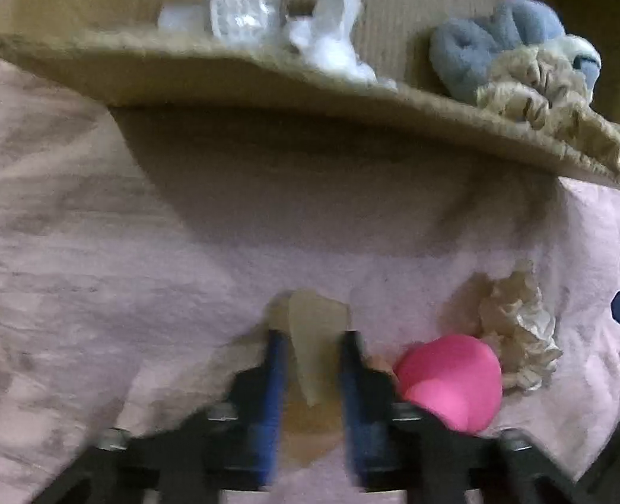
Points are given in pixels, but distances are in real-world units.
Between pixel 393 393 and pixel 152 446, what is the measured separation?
0.062 meters

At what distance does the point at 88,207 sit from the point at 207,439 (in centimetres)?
8.1

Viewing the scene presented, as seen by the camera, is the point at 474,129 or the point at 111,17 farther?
the point at 111,17

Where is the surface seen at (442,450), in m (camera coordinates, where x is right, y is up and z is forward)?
(0.028, -0.042, 0.066)

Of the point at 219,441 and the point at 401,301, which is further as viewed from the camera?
the point at 401,301

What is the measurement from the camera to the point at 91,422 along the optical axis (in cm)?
10.1

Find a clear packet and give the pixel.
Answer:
(237, 10)

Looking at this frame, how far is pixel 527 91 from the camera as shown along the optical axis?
0.111m

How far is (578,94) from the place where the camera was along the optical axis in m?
0.108

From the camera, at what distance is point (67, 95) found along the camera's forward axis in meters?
0.105

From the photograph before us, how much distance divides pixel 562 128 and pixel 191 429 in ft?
0.482

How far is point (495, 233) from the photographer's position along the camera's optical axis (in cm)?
17.2

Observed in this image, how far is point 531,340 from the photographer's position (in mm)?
144

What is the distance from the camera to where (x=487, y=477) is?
64 mm

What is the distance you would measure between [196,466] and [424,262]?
124 mm

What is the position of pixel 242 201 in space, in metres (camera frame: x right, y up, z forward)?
(-0.023, 0.017, 0.125)

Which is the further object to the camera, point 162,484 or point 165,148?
point 165,148

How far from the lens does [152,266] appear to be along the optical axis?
11.0 cm
